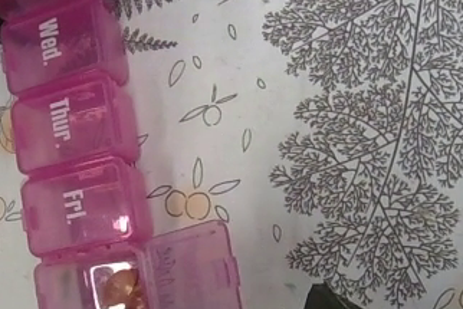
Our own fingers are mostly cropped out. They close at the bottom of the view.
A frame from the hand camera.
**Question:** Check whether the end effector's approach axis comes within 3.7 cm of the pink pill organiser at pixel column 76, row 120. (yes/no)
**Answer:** yes

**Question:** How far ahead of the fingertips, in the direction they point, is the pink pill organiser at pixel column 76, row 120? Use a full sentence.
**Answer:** The gripper's remaining advance to be level with the pink pill organiser at pixel column 76, row 120 is 6.5 cm.

